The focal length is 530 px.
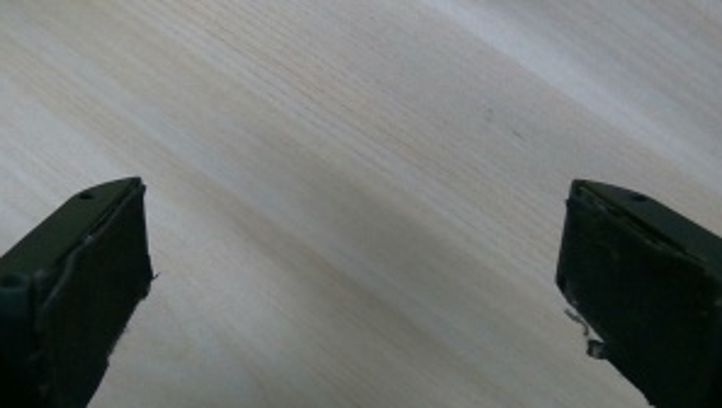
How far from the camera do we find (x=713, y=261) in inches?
2.86

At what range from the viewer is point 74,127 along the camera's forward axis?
0.509ft

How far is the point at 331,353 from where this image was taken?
0.16 metres

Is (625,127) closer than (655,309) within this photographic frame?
No

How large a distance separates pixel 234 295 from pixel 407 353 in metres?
0.05

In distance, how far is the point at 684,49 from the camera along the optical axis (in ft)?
0.54

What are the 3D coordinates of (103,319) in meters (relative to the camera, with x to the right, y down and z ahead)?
(-0.039, 0.018, 0.078)

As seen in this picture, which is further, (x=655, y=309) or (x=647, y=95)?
(x=647, y=95)

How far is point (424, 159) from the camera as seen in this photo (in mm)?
160

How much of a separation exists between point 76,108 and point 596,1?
0.532 feet

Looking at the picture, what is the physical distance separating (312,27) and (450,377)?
0.367 feet

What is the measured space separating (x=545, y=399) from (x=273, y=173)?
0.337ft

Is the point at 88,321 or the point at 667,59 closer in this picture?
the point at 88,321

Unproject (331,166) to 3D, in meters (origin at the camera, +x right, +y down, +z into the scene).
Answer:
(-0.009, -0.011, 0.158)

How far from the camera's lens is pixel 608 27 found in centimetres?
16.2

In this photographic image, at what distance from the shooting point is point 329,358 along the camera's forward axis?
159mm

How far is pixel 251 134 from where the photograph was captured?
6.20 inches

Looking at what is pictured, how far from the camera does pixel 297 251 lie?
15.8cm

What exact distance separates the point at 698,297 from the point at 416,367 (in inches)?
3.88

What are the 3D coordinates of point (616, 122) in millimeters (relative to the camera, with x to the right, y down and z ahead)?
(74, -24, 162)
